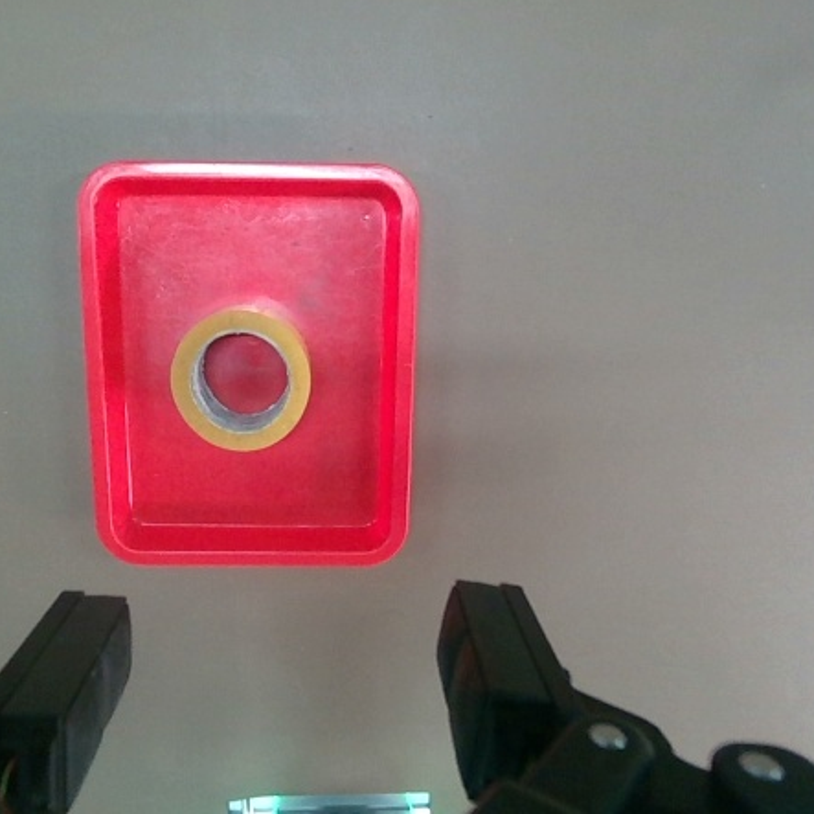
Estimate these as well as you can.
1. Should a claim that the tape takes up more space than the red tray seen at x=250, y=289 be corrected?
yes
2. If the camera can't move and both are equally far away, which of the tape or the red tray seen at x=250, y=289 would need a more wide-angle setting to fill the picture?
the red tray
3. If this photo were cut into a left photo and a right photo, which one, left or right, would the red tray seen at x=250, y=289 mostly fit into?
left
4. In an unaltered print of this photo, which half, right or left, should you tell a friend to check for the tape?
left
